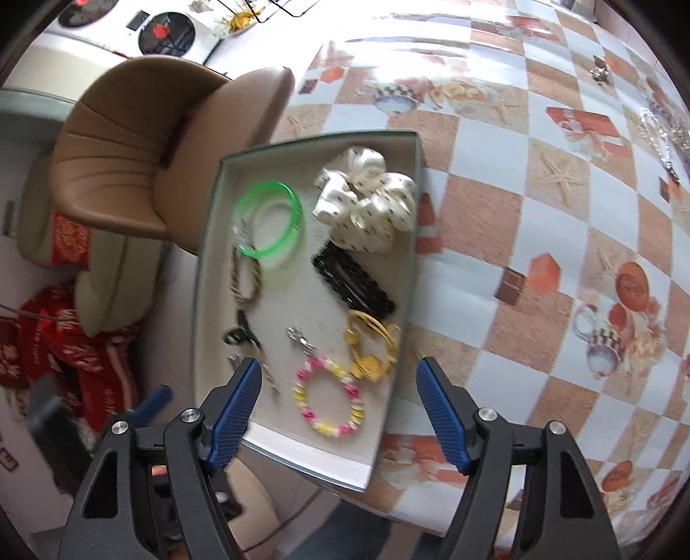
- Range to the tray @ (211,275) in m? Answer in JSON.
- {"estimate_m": 0.263}
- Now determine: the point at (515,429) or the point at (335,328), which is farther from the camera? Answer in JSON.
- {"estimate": "point at (335,328)"}
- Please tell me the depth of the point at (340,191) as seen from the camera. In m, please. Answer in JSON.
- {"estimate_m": 0.181}
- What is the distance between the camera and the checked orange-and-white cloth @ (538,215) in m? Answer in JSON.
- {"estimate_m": 0.159}
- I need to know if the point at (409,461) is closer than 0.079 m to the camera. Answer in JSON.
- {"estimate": false}
